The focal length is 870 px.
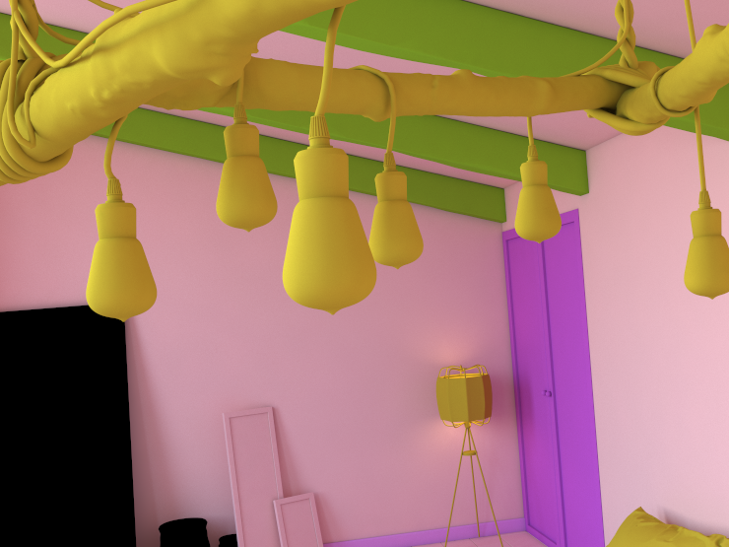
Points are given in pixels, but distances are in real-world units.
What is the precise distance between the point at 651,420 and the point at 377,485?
9.45ft

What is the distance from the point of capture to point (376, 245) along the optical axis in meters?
1.58

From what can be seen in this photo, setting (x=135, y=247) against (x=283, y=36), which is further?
(x=283, y=36)

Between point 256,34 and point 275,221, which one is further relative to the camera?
point 275,221

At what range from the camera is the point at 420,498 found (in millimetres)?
7280

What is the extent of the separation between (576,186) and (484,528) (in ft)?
10.6

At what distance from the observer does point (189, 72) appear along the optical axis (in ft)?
3.47

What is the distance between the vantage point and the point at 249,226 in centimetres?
147

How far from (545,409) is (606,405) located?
1.21m

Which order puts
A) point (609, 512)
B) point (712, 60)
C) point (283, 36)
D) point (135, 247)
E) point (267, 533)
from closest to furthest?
point (135, 247) < point (712, 60) < point (283, 36) < point (609, 512) < point (267, 533)

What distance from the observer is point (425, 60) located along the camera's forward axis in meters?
3.72

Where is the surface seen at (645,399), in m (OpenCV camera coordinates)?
(1.65, 0.74, 5.04)

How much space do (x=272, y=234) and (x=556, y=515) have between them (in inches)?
125

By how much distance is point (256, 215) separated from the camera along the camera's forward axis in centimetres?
145

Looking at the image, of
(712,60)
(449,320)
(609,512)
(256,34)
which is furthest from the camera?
(449,320)

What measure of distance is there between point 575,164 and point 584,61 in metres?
1.96

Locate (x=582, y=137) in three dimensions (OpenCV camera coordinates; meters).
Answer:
(1.35, -0.84, 5.38)

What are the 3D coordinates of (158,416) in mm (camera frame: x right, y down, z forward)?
(-1633, 1134, 6996)

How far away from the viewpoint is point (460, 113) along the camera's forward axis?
174 centimetres

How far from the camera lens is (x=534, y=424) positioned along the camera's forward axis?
706 centimetres

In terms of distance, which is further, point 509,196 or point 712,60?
point 509,196

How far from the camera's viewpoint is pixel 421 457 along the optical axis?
7.30m

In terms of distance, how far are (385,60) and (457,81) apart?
305cm
